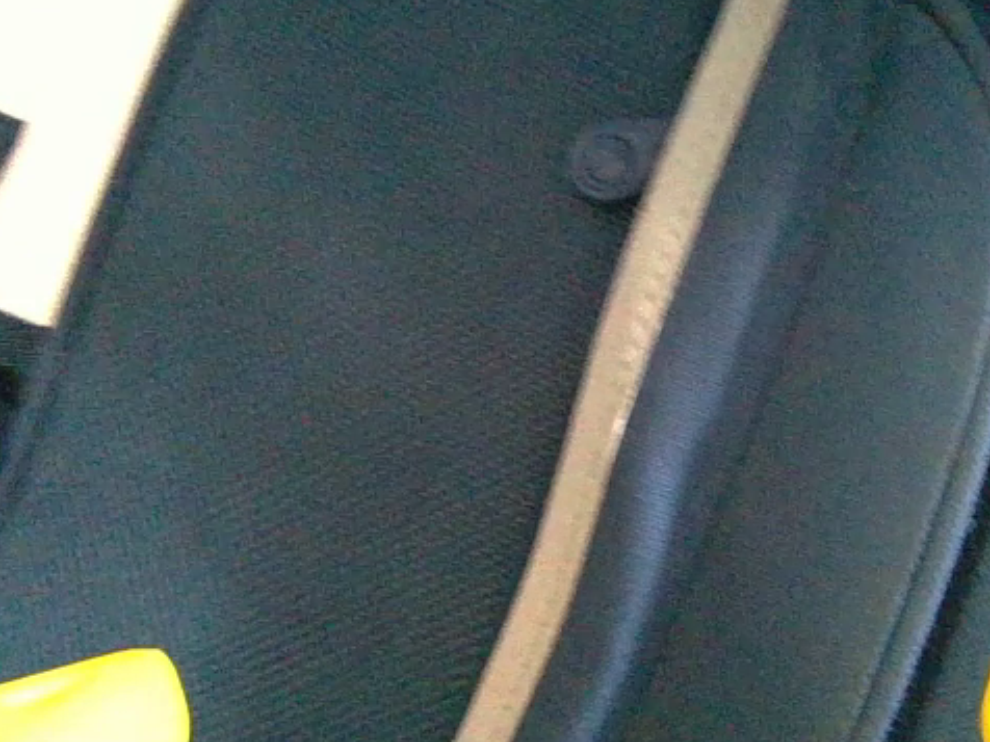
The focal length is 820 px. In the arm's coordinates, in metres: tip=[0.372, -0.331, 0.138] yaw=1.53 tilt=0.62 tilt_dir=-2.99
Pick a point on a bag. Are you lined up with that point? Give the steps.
Bag: pixel (575, 535)
Where the gripper would land, going straight down: (616, 646)
Error right in the image ≈ -0.006 m
Error up in the image ≈ 0.017 m
Image right, in the arm's axes = (cos(yaw), sin(yaw)) = (cos(1.53), sin(1.53)) = (0.041, 0.999)
Image up, in the arm's axes = (-sin(yaw), cos(yaw)) = (-0.999, 0.041)
Move = error right * image right + error up * image up = -0.006 * (0.041, 0.999) + 0.017 * (-0.999, 0.041) = (-0.017, -0.005) m
Goal = tip + move = (0.372, -0.331) + (-0.017, -0.005) = (0.355, -0.336) m
Distance to move = sqrt((-0.017)^2 + (-0.005)^2) = 0.018 m
Lined up (within 0.02 m)? 0.018 < 0.02, so yes
